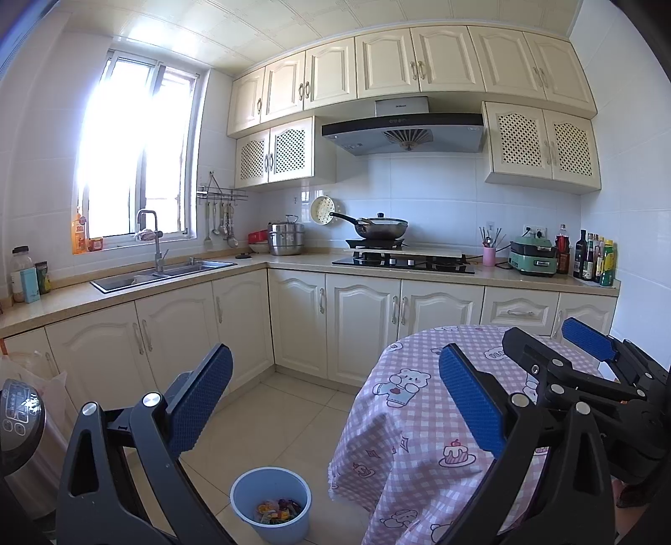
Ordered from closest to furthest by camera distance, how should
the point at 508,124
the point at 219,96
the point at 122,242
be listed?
the point at 508,124, the point at 122,242, the point at 219,96

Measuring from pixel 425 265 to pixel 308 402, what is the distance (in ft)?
3.36

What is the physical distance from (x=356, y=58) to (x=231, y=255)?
170.9 centimetres

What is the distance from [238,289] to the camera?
133.8cm

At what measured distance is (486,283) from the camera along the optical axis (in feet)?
3.40

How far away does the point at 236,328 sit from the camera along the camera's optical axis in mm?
1344

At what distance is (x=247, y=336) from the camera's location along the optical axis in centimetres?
142.6

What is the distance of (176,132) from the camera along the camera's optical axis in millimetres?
1477

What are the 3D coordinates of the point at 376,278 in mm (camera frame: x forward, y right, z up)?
(1267, 203, -29)

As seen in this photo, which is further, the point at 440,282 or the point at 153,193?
the point at 153,193

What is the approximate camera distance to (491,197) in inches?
56.14

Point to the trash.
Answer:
(279, 514)

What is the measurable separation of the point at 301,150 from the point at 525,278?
1.56 meters

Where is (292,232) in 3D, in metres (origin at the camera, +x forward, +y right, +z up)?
(1.845, -0.307, 0.290)

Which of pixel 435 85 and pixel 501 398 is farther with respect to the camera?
pixel 435 85

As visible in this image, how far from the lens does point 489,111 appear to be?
106.2 cm

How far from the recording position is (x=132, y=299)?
2.556ft

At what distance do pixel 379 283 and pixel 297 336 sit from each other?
2.084 ft

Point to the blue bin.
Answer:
(248, 489)
